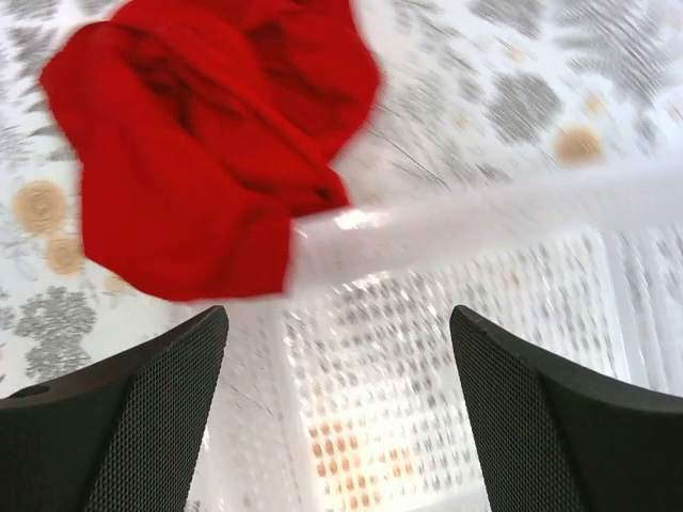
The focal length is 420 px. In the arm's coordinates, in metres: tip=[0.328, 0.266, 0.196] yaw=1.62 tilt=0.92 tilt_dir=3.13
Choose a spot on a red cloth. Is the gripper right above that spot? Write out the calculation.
Red cloth: pixel (205, 112)
Spot straight below the gripper: (325, 294)
Error right in the picture ≈ -0.067 m
Error up in the picture ≈ 0.102 m
Picture right, in the arm's axes = (cos(yaw), sin(yaw)) = (cos(1.62), sin(1.62)) = (-0.049, 0.999)
Picture up, in the arm's axes = (-sin(yaw), cos(yaw)) = (-0.999, -0.049)
Move = error right × picture right + error up × picture up = -0.067 × (-0.049, 0.999) + 0.102 × (-0.999, -0.049) = (-0.099, -0.072) m
Target = tip + move = (0.328, 0.266) + (-0.099, -0.072) = (0.229, 0.194) m
Distance to move = √((-0.099)² + (-0.072)²) = 0.122 m
Lined up (within 0.02 m)? 0.122 ≥ 0.02, so no
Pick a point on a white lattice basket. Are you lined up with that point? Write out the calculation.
White lattice basket: pixel (339, 415)
Spot straight below the gripper: (325, 294)
Error right in the picture ≈ 0.011 m
Error up in the picture ≈ -0.095 m
Picture right, in the arm's axes = (cos(yaw), sin(yaw)) = (cos(1.62), sin(1.62)) = (-0.049, 0.999)
Picture up, in the arm's axes = (-sin(yaw), cos(yaw)) = (-0.999, -0.049)
Move = error right × picture right + error up × picture up = 0.011 × (-0.049, 0.999) + (-0.095) × (-0.999, -0.049) = (0.094, 0.016) m
Target = tip + move = (0.328, 0.266) + (0.094, 0.016) = (0.422, 0.282) m
Distance to move = √(0.094² + 0.016²) = 0.095 m
Lined up (within 0.02 m)? 0.095 ≥ 0.02, so no
